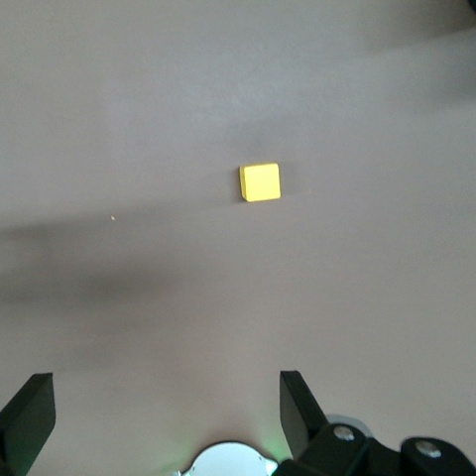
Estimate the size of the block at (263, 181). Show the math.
True size ≈ 5.7 cm
Opposite edges: (240, 184), (280, 180)
Apparent size = sqrt((280 - 240)^2 + (184 - 180)^2) = 40 px
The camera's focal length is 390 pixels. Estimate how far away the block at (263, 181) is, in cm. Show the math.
Distance = focal length * true size / apparent size = 390 * 5.7 / 40 = 55.6 cm
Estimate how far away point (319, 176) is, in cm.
60.0
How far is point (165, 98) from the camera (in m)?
0.57
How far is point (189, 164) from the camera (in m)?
0.59
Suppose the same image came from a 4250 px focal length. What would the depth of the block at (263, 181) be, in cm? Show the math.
Distance = focal length * true size / apparent size = 4250 * 5.7 / 40 = 605.6 cm
